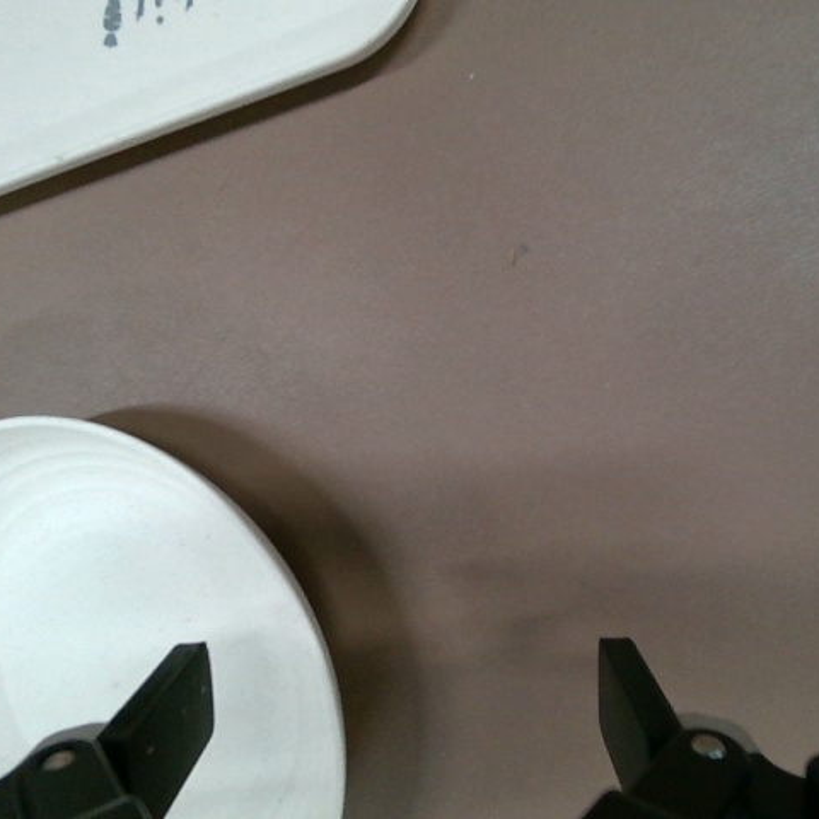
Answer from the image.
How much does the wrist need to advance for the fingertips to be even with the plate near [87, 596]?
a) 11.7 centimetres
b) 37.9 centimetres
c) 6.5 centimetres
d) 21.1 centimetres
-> c
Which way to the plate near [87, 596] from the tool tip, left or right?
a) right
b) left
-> b
